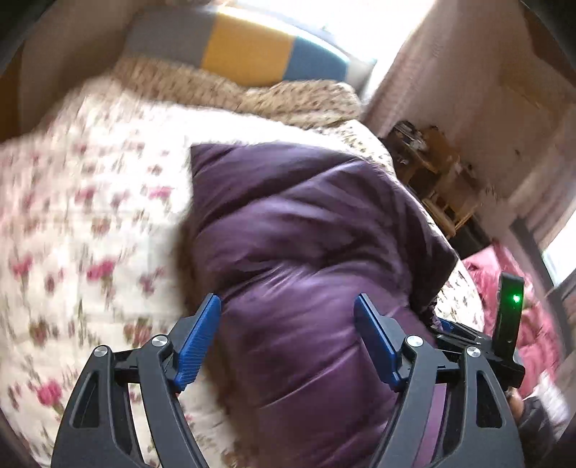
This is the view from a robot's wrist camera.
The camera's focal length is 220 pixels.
the surface at x=214, y=423 or the surface at x=106, y=251 farther away = The surface at x=106, y=251.
extra camera distance the surface at x=238, y=116 compared to the surface at x=214, y=158 = 0.421 m.
nearer the camera, the surface at x=412, y=128 or the surface at x=302, y=239 = The surface at x=302, y=239.
